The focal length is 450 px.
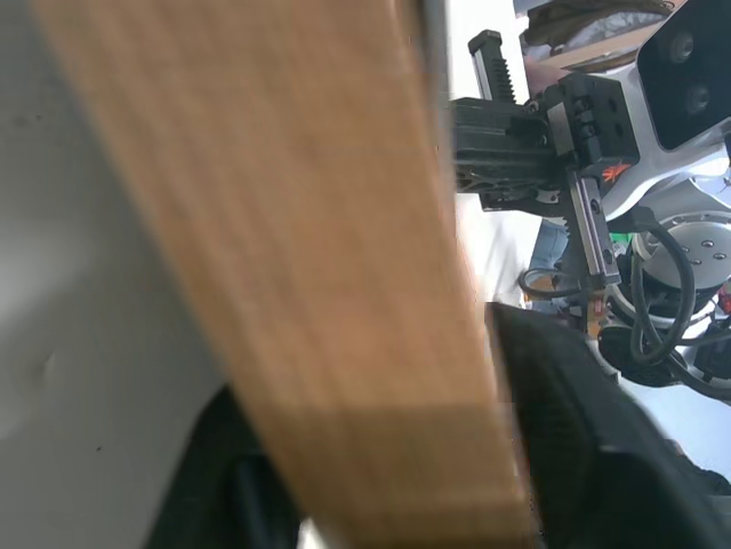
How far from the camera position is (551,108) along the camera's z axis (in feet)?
0.56

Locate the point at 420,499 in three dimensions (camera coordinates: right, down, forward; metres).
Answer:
(0.007, 0.030, 0.060)

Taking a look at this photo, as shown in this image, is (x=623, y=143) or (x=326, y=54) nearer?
(x=326, y=54)

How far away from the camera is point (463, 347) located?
56 mm

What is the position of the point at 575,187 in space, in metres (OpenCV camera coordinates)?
(0.083, -0.035, 0.178)

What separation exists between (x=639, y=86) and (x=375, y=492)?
18.0 centimetres

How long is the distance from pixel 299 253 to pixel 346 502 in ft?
0.11

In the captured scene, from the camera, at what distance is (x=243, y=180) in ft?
0.17

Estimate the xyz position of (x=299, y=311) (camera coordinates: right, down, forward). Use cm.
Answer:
(-0.8, 0.4, 5.6)

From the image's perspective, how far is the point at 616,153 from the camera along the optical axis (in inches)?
6.74

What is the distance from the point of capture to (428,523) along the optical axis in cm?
6.1

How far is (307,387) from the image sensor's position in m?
0.06

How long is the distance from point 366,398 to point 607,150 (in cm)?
15.8

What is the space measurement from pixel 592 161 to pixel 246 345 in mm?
160

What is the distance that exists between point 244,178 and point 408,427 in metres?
0.04

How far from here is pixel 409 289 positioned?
5.4 cm

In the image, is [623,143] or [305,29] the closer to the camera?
[305,29]

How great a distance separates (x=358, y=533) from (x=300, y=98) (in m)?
0.06

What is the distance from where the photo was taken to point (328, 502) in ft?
0.20

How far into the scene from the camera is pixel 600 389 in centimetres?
6.4
